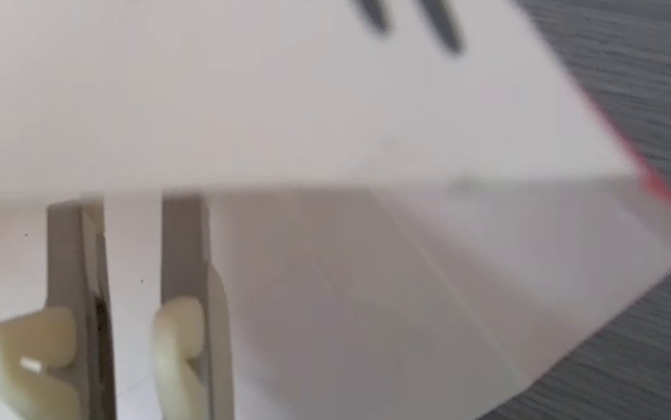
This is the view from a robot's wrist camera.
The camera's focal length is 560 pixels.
the point at (x=649, y=18) range from camera: 231 millimetres
the point at (x=637, y=6) range from camera: 233 millimetres
the point at (x=514, y=393) range from camera: 189 millimetres
the point at (x=639, y=390) range from camera: 193 millimetres
the point at (x=591, y=397) range from camera: 191 millimetres
the point at (x=665, y=158) range from camera: 215 millimetres
